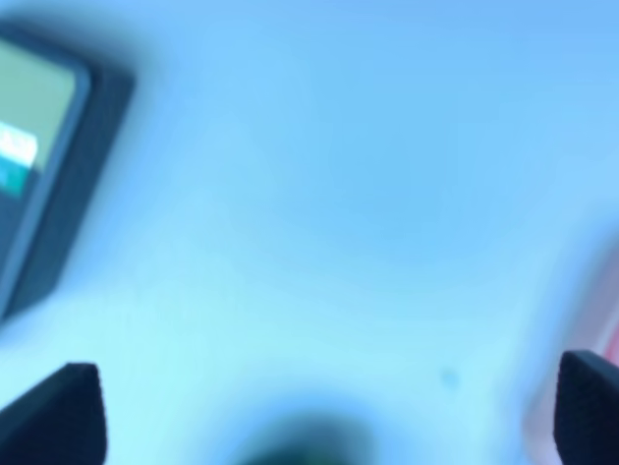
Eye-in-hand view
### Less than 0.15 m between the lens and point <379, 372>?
no

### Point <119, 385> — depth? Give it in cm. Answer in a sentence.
Looking through the camera, point <119, 385> is about 23.8 cm away.

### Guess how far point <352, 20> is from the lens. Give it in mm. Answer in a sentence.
Point <352, 20> lies at roughly 210 mm from the camera.

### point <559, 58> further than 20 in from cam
no

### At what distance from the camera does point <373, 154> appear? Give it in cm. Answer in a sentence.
Measured from the camera, point <373, 154> is 21.5 cm away.

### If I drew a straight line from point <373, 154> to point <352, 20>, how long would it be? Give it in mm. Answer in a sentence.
Point <373, 154> and point <352, 20> are 47 mm apart.

